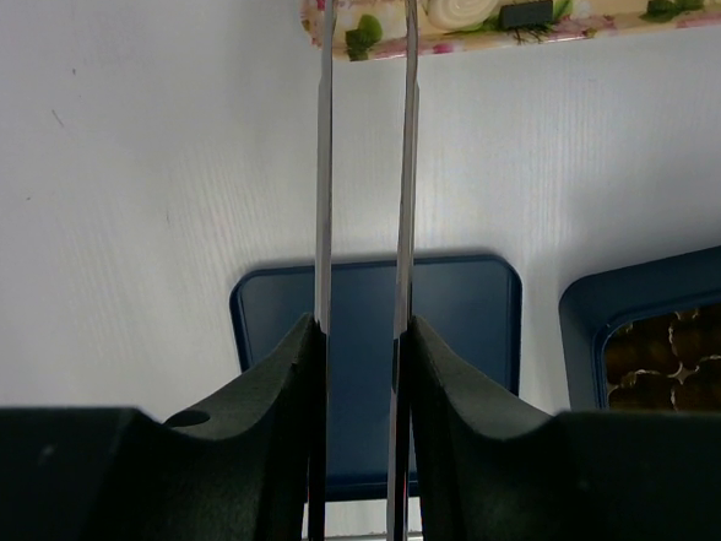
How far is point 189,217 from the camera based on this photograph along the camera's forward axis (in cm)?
29.8

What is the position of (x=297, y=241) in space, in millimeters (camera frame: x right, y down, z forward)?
(-39, -18, 301)

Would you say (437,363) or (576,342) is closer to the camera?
(437,363)

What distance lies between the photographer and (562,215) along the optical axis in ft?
0.95

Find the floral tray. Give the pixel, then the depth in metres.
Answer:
[617, 23], 0.244 metres

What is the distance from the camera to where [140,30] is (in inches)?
10.29

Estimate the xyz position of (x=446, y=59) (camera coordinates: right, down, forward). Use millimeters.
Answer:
(48, -116, 262)

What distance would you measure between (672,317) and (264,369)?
288 mm

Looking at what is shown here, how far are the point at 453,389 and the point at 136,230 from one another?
0.882 ft

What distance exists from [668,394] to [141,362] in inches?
13.51

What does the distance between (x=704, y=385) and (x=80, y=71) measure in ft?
1.35

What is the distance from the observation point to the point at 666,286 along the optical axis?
0.872ft

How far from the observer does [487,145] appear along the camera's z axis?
278 millimetres

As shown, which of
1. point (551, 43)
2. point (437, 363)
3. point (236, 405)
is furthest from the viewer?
point (551, 43)

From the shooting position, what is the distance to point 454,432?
0.205 feet

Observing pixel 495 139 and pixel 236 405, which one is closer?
pixel 236 405

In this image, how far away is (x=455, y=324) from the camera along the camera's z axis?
318 mm

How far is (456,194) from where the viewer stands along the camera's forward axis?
288 mm
